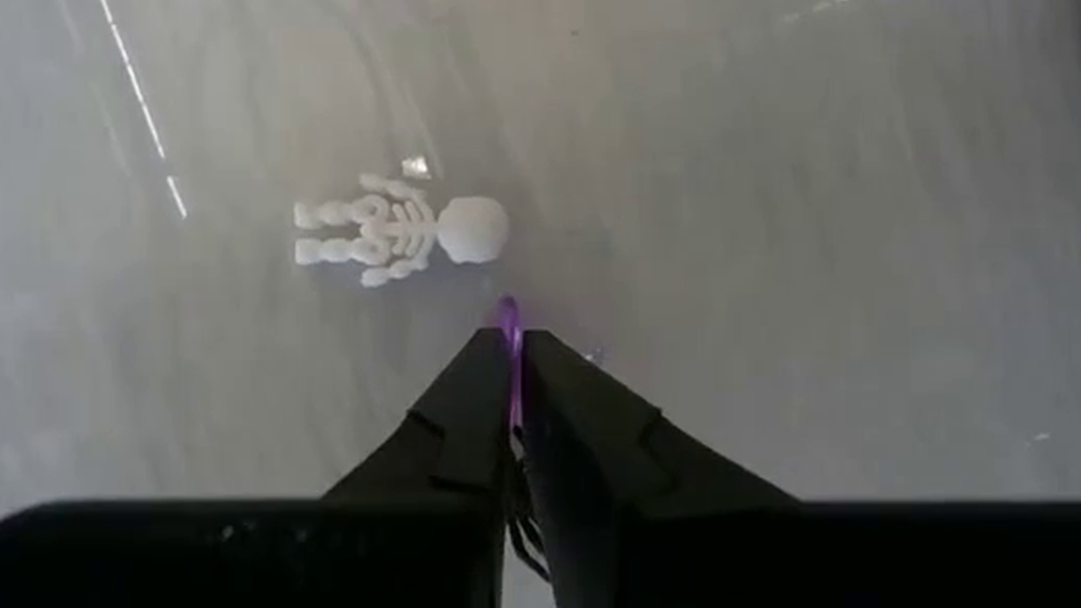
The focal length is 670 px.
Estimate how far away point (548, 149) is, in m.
0.119
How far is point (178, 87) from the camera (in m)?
0.112
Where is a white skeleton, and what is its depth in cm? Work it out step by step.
Position in the image: (399, 226)
Edges: (294, 215), (495, 256)
Span in pixels = sqrt((495 - 294)^2 + (256 - 215)^2) = 205 px
Real span ≈ 3.5 cm
Distance from the camera = focal length * real span / span in pixels = 670 * 3.5 / 205 = 11.4 cm
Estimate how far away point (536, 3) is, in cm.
11.8
